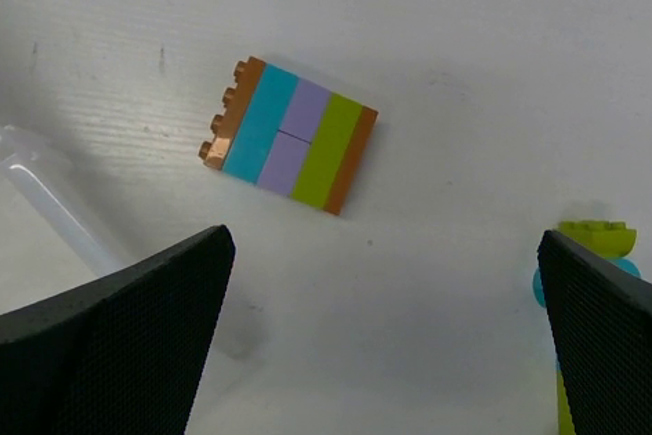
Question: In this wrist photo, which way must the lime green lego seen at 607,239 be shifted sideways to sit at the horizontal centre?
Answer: left

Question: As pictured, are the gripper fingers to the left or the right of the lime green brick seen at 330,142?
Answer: right

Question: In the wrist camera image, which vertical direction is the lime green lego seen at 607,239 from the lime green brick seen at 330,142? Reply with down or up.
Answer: down

